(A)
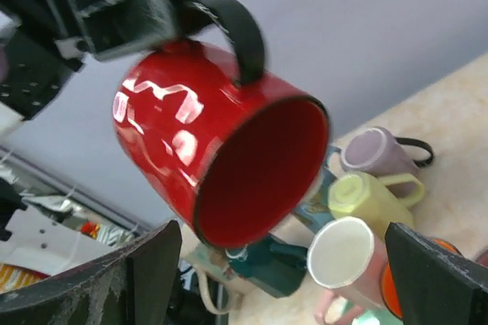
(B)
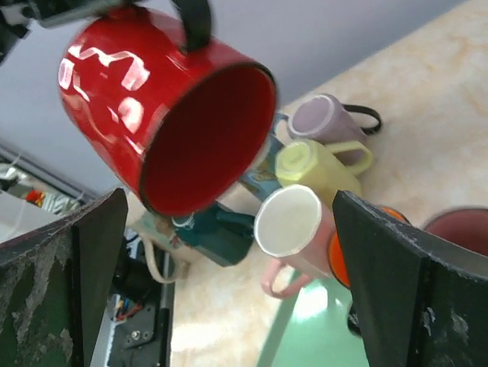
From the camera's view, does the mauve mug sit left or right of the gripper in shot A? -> right
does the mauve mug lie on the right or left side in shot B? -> right
